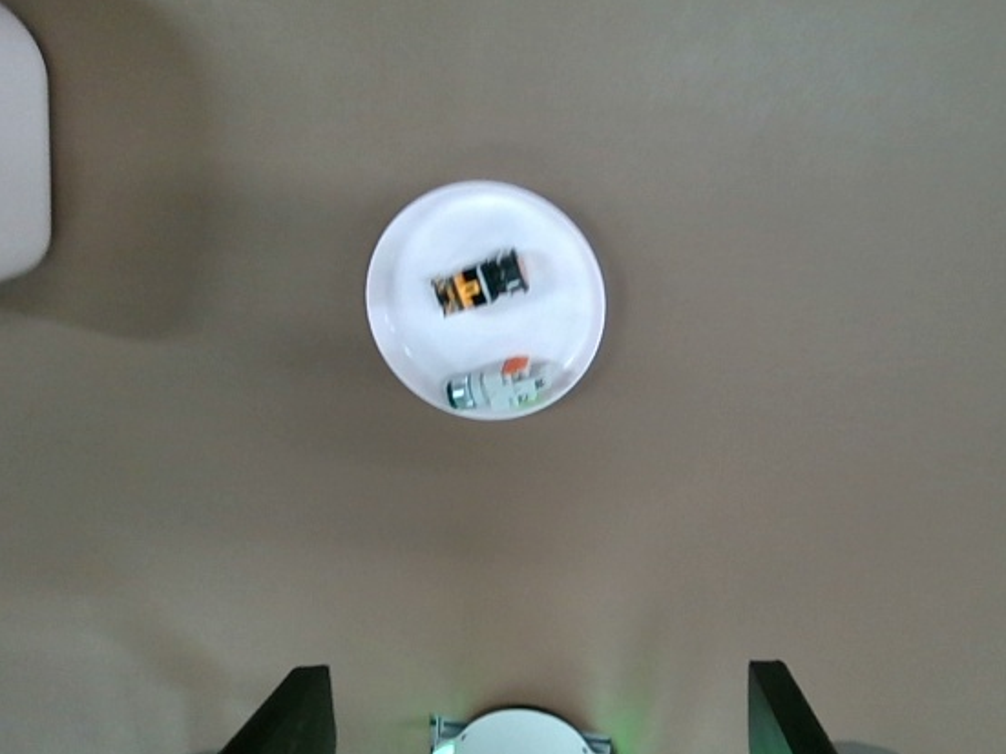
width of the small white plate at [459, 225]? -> Approximately 7.1 in.
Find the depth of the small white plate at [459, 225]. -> Estimated at 20.8 in.
